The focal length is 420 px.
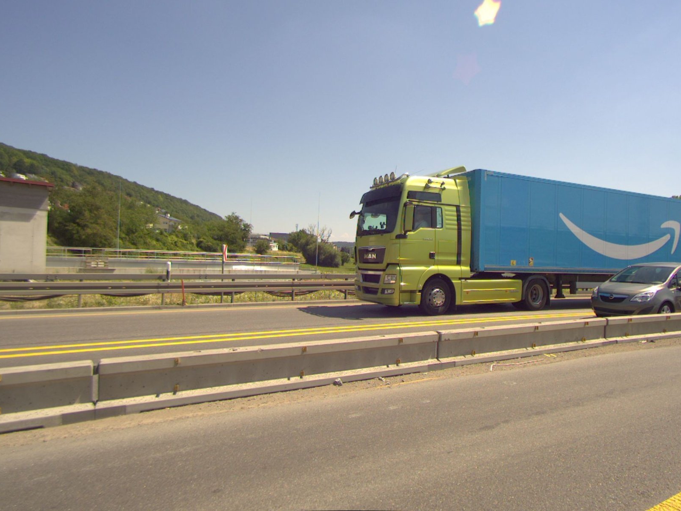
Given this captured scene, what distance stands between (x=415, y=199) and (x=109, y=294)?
10010mm

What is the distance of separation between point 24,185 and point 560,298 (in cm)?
2510

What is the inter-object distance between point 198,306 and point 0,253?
15.7 m

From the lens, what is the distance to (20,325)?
26.9 feet

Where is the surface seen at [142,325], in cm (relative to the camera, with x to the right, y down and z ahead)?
(-382, 131, 824)

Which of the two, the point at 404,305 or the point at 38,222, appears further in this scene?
the point at 38,222

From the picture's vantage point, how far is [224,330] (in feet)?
26.2

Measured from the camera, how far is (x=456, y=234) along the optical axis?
38.2ft

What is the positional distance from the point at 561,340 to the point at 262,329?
17.8 ft

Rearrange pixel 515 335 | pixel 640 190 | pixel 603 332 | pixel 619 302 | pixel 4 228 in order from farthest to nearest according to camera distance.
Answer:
pixel 4 228, pixel 640 190, pixel 619 302, pixel 603 332, pixel 515 335

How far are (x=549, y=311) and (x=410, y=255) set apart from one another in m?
4.65

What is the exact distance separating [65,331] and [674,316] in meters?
12.2

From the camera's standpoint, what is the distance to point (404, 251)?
10978mm

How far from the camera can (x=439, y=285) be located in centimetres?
1152

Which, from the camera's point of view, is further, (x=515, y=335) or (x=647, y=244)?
(x=647, y=244)

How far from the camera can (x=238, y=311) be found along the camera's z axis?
34.7 ft

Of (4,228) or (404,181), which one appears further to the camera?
(4,228)

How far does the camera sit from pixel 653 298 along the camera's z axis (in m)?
10.3

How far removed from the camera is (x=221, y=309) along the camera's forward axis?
11.0m

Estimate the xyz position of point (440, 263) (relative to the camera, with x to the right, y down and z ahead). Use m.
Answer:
(2.80, 0.22, 11.64)

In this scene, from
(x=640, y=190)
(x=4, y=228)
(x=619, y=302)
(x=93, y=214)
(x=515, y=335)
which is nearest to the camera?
(x=515, y=335)

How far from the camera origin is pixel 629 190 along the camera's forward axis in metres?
14.8

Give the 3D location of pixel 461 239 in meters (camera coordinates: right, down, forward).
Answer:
(3.43, -0.44, 11.74)
